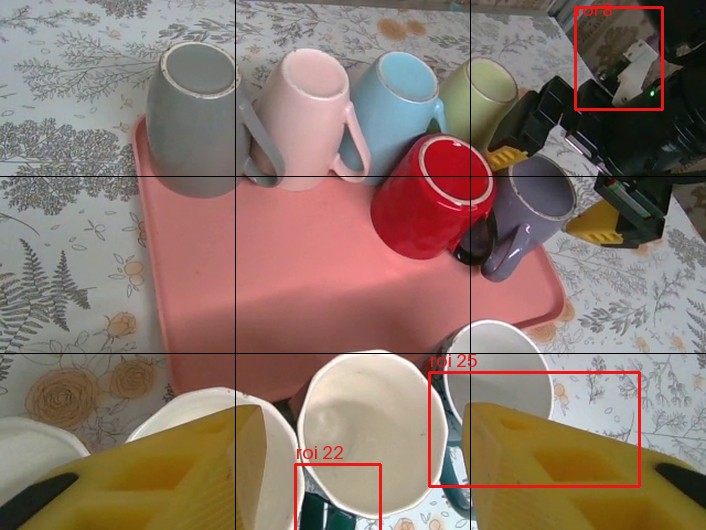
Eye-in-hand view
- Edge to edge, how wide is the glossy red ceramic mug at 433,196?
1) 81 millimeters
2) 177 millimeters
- 1) 81 millimeters
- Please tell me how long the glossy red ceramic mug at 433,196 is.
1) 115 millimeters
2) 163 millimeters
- 1) 115 millimeters
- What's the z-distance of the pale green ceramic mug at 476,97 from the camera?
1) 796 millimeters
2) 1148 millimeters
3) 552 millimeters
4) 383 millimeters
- 4) 383 millimeters
